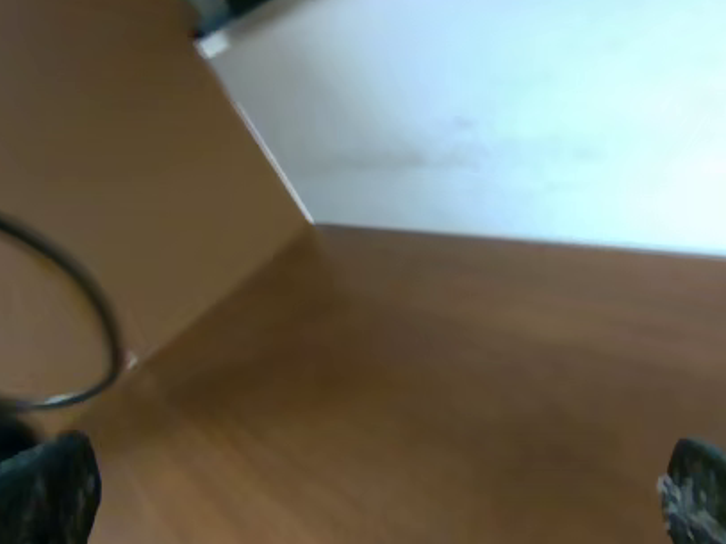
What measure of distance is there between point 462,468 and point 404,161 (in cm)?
45.4

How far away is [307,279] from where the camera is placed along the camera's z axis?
0.966m

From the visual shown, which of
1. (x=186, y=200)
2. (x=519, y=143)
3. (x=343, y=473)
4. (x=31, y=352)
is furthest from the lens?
(x=186, y=200)

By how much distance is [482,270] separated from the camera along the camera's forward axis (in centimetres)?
72.6

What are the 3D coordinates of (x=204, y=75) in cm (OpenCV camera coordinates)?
(-27.9, -34.6, 102.2)

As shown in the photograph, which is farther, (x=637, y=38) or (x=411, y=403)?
(x=411, y=403)

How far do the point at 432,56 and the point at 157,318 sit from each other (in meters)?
0.652

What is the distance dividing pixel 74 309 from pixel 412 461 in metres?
0.660

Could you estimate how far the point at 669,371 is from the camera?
1.531 feet

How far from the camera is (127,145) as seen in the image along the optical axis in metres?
0.958

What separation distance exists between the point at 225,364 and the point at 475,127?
0.490m

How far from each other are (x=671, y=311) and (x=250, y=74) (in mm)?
740

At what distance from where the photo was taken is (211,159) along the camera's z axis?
104.2 cm

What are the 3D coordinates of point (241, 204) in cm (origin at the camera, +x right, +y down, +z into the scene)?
(-22.4, -12.6, 108.2)

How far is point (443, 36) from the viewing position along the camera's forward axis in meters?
0.617

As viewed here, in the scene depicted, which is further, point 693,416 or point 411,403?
point 411,403

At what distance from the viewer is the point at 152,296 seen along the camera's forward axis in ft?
3.292

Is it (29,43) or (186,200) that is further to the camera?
(186,200)

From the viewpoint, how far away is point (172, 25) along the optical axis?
3.228 ft

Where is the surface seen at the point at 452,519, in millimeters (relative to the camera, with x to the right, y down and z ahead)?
(71, 196, 458)

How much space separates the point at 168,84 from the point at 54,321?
16.95 inches

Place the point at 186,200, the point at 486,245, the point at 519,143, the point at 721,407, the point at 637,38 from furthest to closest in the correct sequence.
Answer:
the point at 186,200 → the point at 486,245 → the point at 519,143 → the point at 637,38 → the point at 721,407

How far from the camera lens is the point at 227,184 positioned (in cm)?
106.3
